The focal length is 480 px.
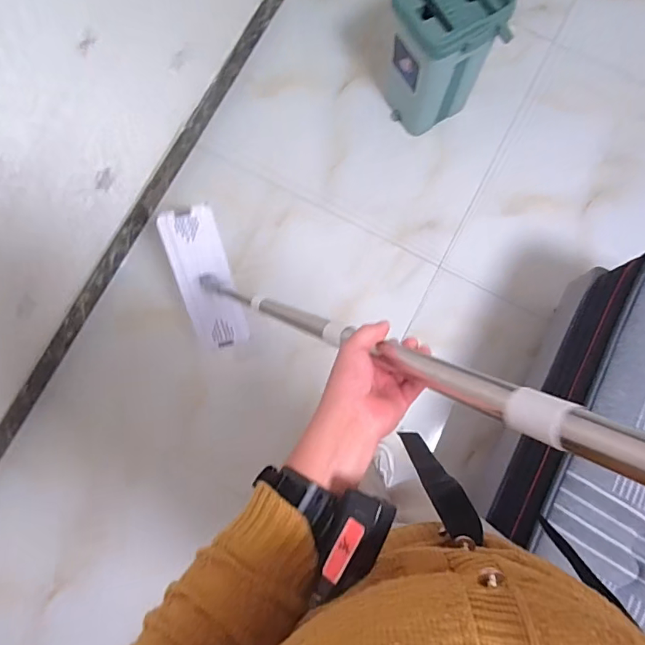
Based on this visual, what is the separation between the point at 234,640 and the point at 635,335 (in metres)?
0.769

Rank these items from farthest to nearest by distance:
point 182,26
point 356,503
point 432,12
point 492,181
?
point 492,181 → point 182,26 → point 432,12 → point 356,503

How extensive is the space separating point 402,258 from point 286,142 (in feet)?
1.643

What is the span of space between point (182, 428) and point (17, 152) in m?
0.708

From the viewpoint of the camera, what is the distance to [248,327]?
4.260ft

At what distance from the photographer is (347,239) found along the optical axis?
1361 millimetres

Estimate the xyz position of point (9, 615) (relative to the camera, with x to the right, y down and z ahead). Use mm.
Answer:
(-775, 729, 1241)

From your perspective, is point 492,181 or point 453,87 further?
point 492,181

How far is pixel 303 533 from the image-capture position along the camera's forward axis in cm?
31.7

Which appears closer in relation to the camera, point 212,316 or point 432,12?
point 432,12

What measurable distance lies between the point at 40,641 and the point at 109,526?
1.022ft

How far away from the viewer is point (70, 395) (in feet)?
4.052

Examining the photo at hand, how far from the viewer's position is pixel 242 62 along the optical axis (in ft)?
4.543

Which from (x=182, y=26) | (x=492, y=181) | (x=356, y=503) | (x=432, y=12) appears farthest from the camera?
(x=492, y=181)

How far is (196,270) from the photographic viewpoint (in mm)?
1218

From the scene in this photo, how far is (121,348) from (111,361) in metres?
0.044

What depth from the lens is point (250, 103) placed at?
1423mm

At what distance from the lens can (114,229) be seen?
1208 mm

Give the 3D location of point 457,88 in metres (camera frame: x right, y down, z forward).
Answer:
(0.355, -0.609, 1.232)

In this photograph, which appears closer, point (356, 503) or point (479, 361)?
point (356, 503)

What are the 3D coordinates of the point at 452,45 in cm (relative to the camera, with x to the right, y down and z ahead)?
(28.3, -60.2, 102.6)

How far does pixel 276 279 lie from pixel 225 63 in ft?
1.975

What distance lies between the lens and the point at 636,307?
79.1 cm
